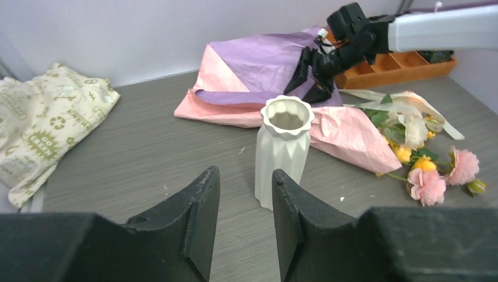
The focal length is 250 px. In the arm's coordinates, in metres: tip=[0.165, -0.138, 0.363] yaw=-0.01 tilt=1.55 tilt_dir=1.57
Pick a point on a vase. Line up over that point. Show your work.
Vase: pixel (282, 140)
Spot straight below the gripper: below the image
Error right in the image ≈ 0.048 m
Error up in the image ≈ 0.135 m
Image right, in the arm's axes = (cos(yaw), sin(yaw)) = (cos(-0.01), sin(-0.01)) = (1.000, -0.010)
Image up, in the arm's axes = (-sin(yaw), cos(yaw)) = (0.010, 1.000)
Move = error right × image right + error up × image up = 0.048 × (1.000, -0.010) + 0.135 × (0.010, 1.000) = (0.049, 0.135) m
Target = tip + move = (0.165, -0.138) + (0.049, 0.135) = (0.214, -0.003) m
Distance to move = √(0.049² + 0.135²) = 0.144 m
Lined up before moving (within 0.02 m)? 0.144 ≥ 0.02, so no
